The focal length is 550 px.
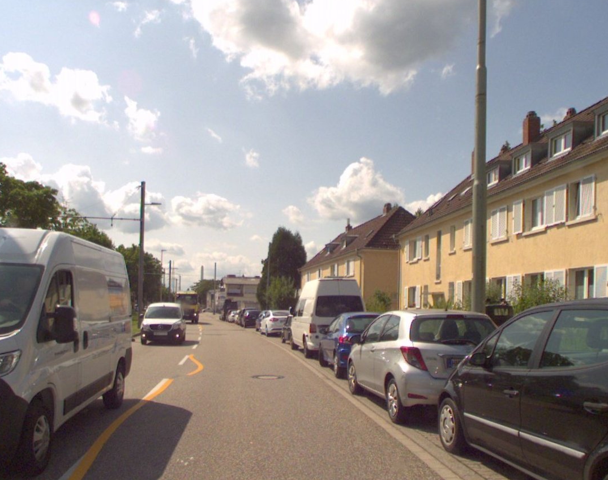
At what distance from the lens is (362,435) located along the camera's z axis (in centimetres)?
647

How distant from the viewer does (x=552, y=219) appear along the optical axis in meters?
20.9

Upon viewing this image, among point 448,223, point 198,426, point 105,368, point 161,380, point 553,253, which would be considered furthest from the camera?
point 448,223

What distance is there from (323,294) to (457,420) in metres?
10.8

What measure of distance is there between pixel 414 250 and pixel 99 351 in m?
30.3

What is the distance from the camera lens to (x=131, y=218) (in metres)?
37.0

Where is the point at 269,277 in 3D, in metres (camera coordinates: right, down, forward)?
(-5.35, 5.40, 78.46)

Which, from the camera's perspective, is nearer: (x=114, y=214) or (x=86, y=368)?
(x=86, y=368)

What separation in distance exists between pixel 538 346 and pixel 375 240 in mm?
41099

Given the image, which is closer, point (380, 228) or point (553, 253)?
point (553, 253)

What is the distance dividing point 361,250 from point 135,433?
1547 inches

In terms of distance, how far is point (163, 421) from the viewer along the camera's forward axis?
277 inches

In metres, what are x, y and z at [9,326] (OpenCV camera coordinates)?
(-2.88, 0.83, 5.02)

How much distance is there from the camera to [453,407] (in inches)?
227

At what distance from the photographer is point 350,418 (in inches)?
295

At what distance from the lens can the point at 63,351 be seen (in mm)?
5476

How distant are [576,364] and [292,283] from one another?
219 ft

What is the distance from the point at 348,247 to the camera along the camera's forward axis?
50967 millimetres

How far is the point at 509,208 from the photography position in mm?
24053

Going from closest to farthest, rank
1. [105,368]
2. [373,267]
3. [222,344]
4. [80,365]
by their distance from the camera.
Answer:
1. [80,365]
2. [105,368]
3. [222,344]
4. [373,267]

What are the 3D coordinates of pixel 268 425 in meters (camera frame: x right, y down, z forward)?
(-0.49, 2.36, 6.83)

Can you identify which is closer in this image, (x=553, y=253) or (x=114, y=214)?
(x=553, y=253)

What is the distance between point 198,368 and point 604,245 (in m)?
13.2
